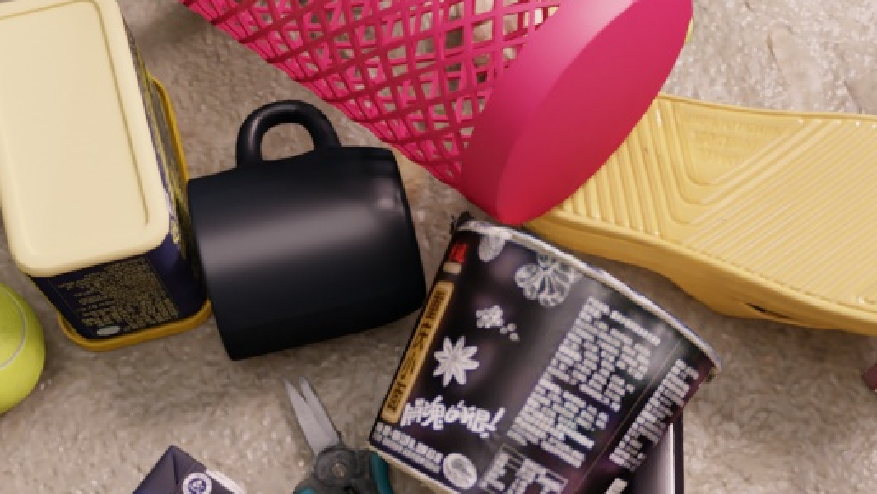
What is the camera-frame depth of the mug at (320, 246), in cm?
70.1
